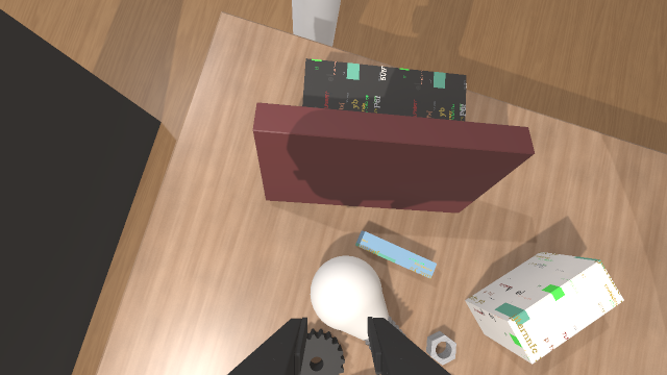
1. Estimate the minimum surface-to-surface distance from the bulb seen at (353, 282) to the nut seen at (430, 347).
about 1.0 inches
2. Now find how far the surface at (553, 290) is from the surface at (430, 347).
about 3.8 inches
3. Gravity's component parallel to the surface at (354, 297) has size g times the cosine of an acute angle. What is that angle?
about 83°
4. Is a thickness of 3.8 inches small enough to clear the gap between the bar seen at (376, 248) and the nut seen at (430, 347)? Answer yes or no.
no
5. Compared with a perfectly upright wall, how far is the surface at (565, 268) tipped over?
about 0°
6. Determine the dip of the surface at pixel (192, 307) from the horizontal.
about 0°
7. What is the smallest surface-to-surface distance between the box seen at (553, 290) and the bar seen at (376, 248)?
about 1.5 inches
